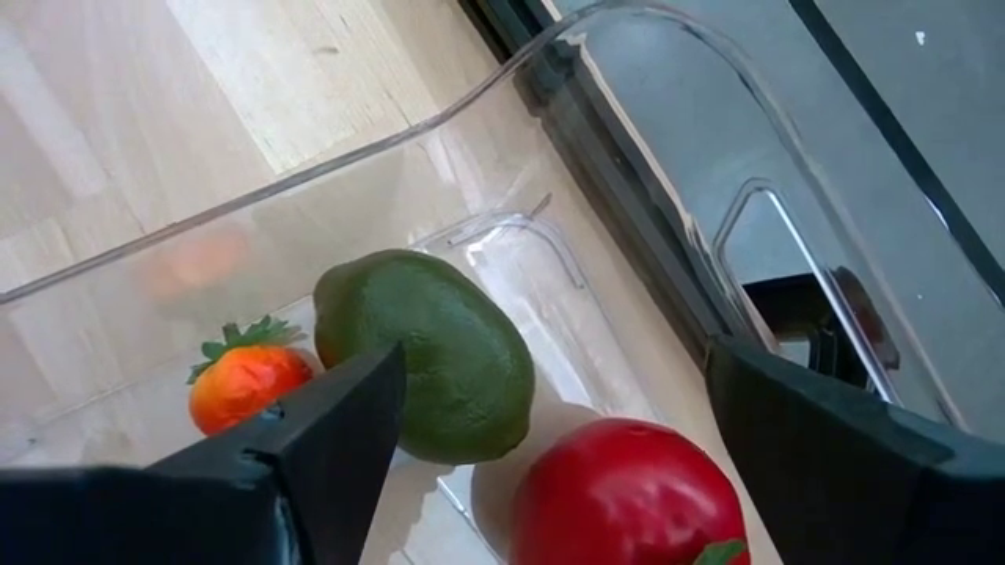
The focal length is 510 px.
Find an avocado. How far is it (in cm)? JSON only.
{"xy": [424, 353], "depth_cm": 12.6}
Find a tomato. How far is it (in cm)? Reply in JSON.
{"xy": [630, 495], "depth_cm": 12.4}
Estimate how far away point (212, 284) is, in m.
0.176
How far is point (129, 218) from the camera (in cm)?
17.3
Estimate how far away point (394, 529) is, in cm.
17.5
